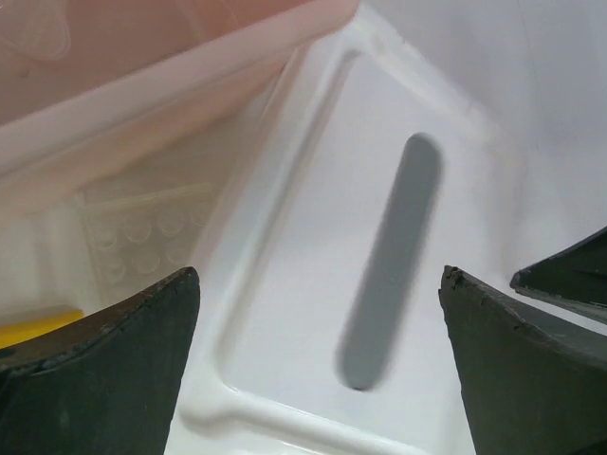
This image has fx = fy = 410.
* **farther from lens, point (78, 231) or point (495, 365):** point (78, 231)
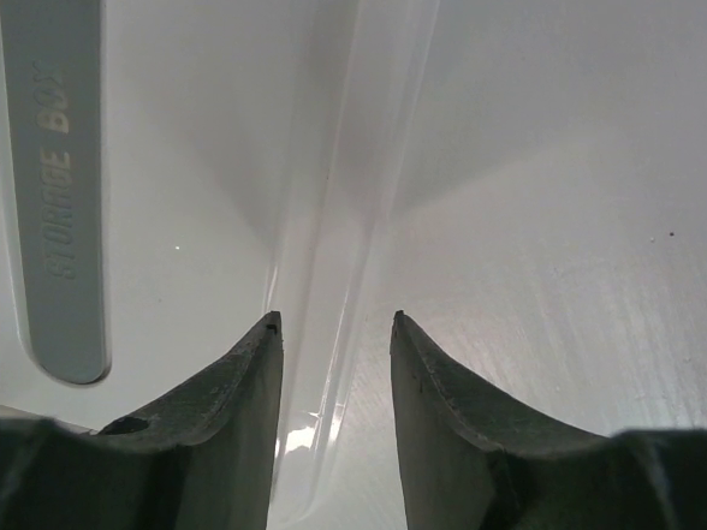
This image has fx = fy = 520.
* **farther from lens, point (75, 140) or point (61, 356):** point (61, 356)
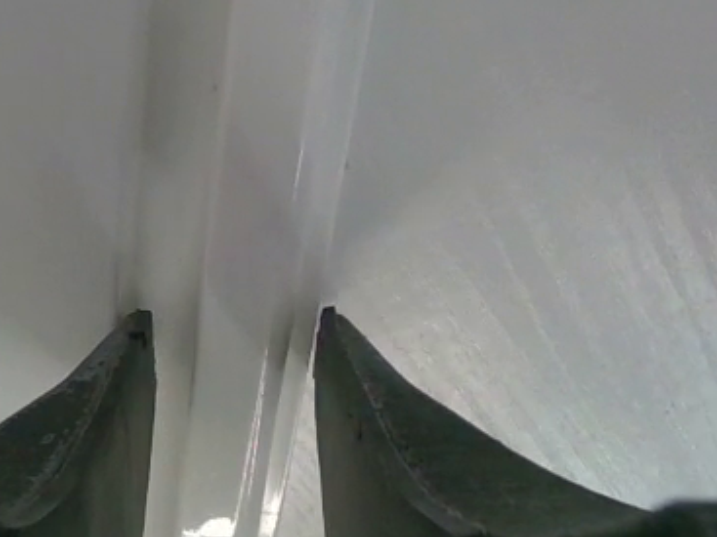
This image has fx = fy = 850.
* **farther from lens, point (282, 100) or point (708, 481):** point (708, 481)
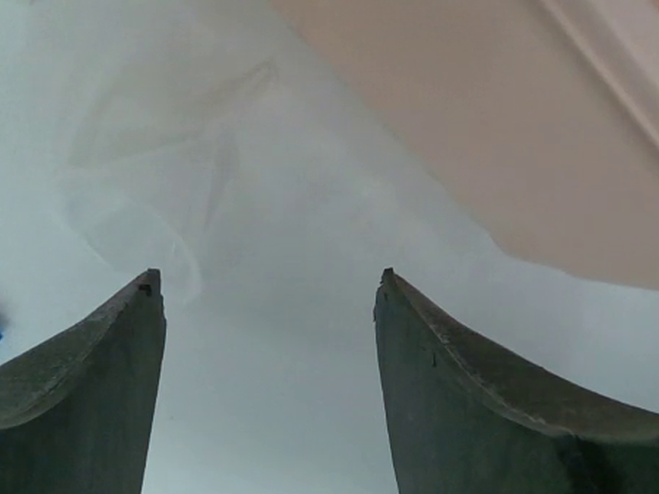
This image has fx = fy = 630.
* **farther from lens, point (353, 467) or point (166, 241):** point (353, 467)
